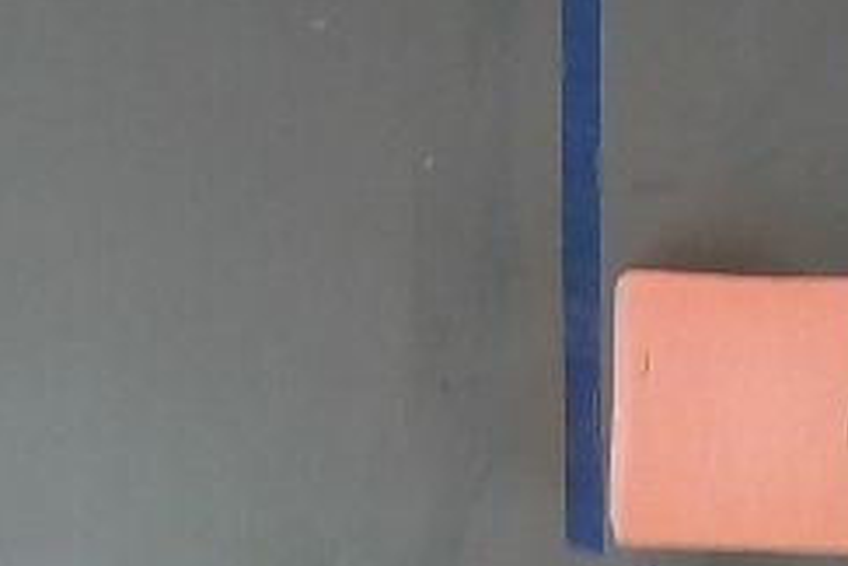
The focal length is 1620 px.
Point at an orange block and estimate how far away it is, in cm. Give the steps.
Location: (741, 375)
Edges: (739, 551), (747, 278)
Span in pixels = sqrt((747 - 739)^2 + (551 - 278)^2) = 273 px
Actual span ≈ 6.3 cm
Depth = focal length * actual span / span in pixels = 1620 * 6.3 / 273 = 37.4 cm
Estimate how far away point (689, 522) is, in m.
0.377
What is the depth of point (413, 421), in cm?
42.8
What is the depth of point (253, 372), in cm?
42.4
